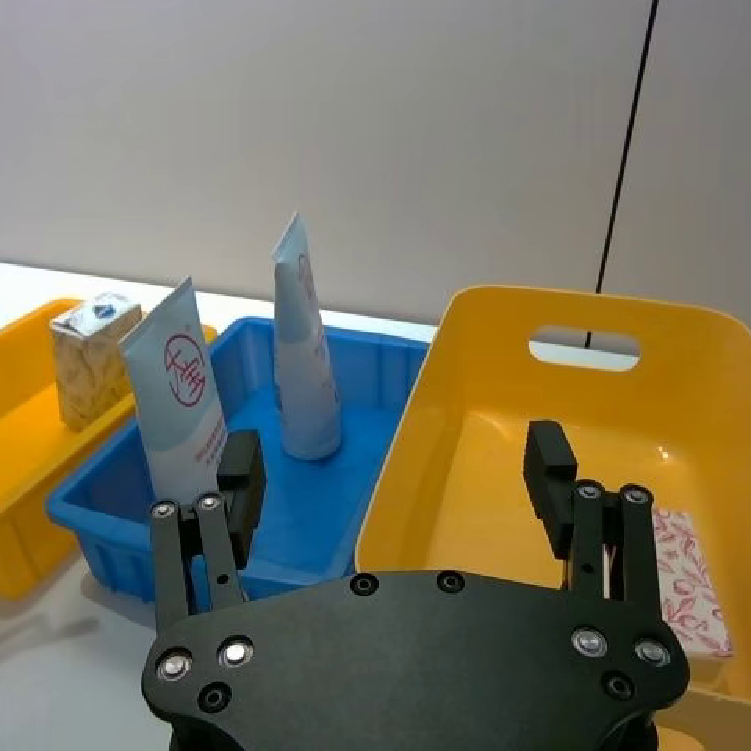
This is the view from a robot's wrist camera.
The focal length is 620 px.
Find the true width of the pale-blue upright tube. Best guess: 3 cm.
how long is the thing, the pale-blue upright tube I'd put the pale-blue upright tube at 16 cm.
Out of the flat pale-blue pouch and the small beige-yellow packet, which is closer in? The flat pale-blue pouch, by the look of it.
